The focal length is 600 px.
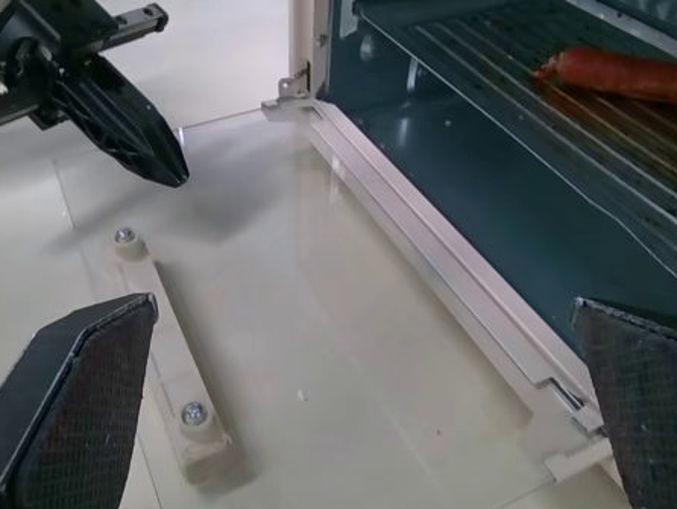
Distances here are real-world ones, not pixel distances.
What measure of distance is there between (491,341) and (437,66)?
15.6 cm

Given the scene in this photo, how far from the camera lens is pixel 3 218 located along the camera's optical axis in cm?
32.6

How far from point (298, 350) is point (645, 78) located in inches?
8.40

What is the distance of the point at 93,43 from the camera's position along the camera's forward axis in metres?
0.278

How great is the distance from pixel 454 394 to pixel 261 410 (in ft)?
0.272

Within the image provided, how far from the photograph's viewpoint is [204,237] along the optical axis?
0.324m

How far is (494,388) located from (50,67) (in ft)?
0.817

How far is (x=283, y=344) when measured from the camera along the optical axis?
0.277 m

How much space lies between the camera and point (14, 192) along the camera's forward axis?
343 millimetres

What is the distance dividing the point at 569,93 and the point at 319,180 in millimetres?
142

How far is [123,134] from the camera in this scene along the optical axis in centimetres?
28.3

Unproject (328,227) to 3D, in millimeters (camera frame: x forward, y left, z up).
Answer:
(335, 6, 15)

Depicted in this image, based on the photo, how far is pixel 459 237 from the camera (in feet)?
0.933

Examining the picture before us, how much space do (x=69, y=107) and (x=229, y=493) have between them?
0.199 m

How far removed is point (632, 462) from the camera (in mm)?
88

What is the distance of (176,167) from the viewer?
0.964 ft

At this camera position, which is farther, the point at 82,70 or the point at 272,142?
the point at 272,142

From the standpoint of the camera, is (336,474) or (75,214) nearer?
(336,474)

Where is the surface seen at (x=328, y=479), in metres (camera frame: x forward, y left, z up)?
(0.232, 0.004, -0.088)

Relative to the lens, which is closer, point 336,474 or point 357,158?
point 336,474

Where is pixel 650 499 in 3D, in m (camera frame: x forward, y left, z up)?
(0.083, -0.042, -0.033)
